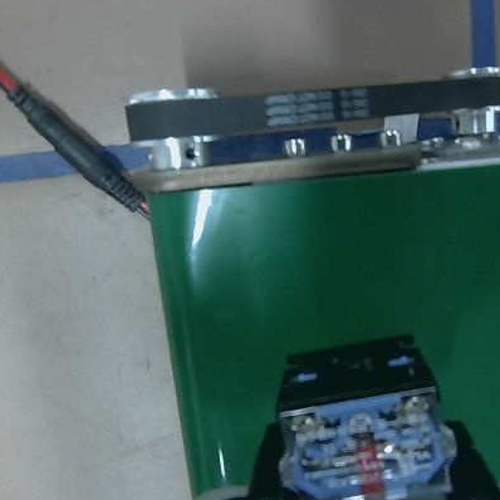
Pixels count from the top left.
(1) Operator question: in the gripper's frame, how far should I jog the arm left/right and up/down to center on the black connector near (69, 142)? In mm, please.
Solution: 106mm to the left; 90mm up.
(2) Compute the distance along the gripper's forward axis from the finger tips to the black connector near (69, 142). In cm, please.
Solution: ~6.8cm.
